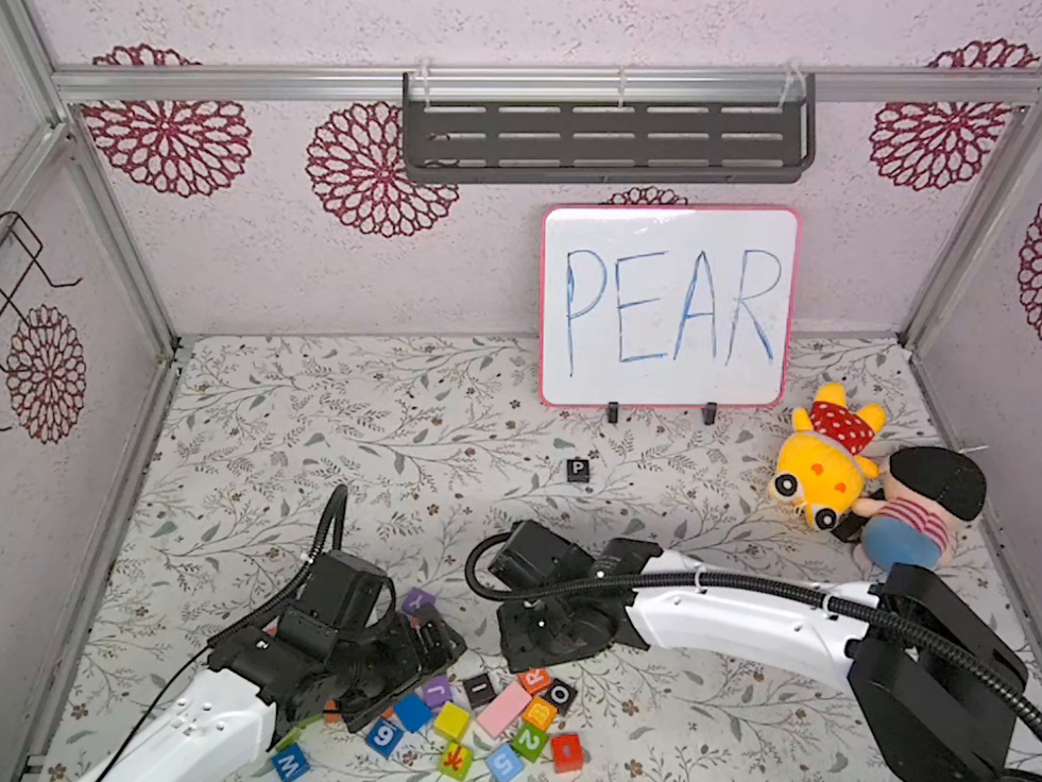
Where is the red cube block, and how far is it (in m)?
(567, 749), 0.823 m
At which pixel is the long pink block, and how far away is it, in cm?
(513, 700), 87.5 cm
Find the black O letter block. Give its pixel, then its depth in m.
(562, 695), 0.872 m
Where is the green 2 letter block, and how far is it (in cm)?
(530, 741), 83.9 cm
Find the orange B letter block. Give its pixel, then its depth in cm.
(539, 712), 85.4 cm
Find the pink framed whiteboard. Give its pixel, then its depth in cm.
(650, 298), 108.3 cm
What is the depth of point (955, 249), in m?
1.133
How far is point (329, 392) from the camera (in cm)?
117.2
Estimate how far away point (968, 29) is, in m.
0.915
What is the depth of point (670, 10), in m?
0.901
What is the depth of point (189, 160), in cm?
104.1
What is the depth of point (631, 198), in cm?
110.5
